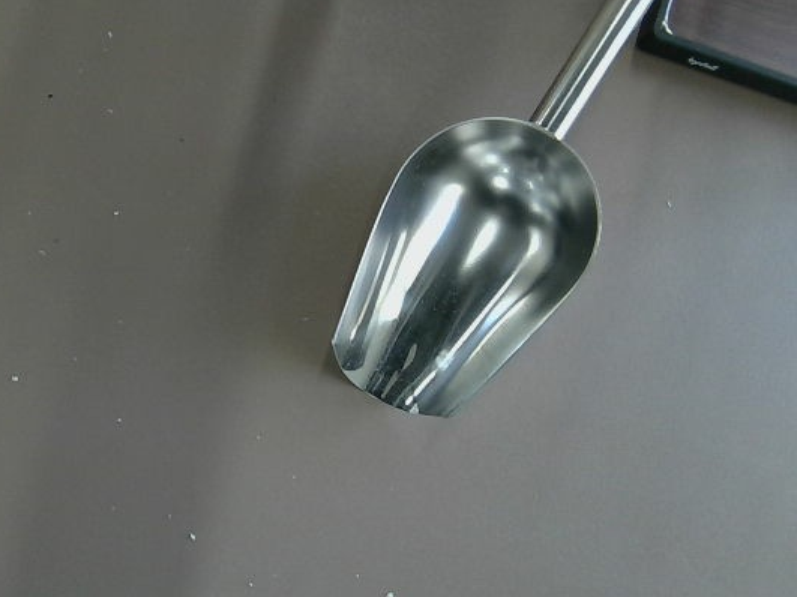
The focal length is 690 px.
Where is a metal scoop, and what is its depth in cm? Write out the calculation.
Location: (467, 261)
Endpoints: (443, 130), (599, 220)
Apparent size = sqrt((599 - 443)**2 + (220 - 130)**2) = 180 px
Physical size ~ 8.2 cm
Distance = focal length * physical size / apparent size = 690 * 8.2 / 180 = 31.4 cm
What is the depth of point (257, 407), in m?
0.347
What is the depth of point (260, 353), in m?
0.348
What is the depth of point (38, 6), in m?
0.351
